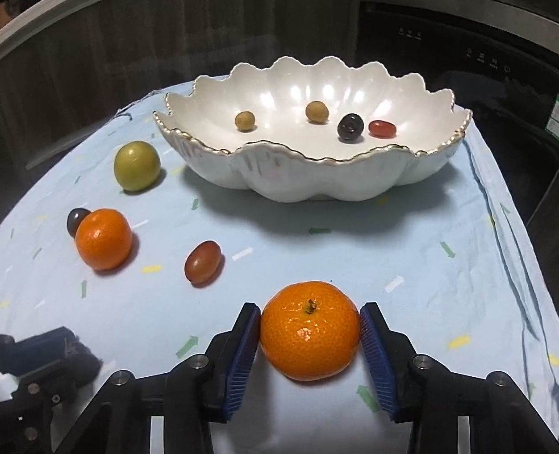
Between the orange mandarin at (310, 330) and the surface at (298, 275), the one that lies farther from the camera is the surface at (298, 275).
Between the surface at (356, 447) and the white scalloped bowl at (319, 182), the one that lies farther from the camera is the white scalloped bowl at (319, 182).
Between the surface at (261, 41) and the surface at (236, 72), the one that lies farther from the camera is the surface at (261, 41).
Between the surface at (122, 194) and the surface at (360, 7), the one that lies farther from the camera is the surface at (360, 7).
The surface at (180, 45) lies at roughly 20.8 inches from the camera.
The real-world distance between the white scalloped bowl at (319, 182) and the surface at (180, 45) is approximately 24.4 inches.
